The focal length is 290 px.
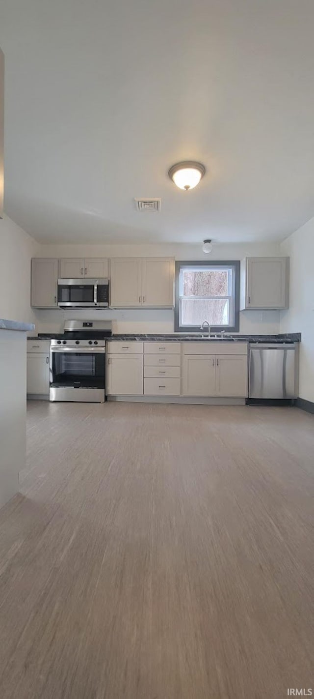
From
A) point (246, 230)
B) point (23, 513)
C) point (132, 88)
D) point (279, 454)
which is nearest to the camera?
point (23, 513)

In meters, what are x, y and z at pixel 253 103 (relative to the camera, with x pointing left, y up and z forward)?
(-0.60, 1.52, 1.80)

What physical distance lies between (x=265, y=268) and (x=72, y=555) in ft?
13.3

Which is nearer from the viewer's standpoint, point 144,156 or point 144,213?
point 144,156

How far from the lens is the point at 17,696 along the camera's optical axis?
24.1 inches

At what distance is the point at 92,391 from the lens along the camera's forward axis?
13.1 feet

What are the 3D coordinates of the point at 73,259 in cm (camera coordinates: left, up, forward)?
(123, 132, 428)

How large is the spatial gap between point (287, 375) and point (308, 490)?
2.53 meters

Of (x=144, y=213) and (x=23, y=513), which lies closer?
(x=23, y=513)

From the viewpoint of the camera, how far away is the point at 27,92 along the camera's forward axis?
175cm

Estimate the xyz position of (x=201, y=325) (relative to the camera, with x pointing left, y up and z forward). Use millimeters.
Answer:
(-687, 372, 4457)

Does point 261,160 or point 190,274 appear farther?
point 190,274

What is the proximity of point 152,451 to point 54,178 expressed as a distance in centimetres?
258

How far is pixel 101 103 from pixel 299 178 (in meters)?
1.83

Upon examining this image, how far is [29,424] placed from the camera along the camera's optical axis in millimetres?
2816

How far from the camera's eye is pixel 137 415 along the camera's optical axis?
3238 millimetres

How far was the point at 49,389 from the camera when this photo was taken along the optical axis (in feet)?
13.2

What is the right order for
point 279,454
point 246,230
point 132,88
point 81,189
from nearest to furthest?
point 132,88 < point 279,454 < point 81,189 < point 246,230

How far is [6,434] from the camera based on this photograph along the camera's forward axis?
1.33m

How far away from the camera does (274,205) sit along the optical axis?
317 cm

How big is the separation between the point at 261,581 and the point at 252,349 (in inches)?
127

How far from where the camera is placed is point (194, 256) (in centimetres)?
450

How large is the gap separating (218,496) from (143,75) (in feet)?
7.56
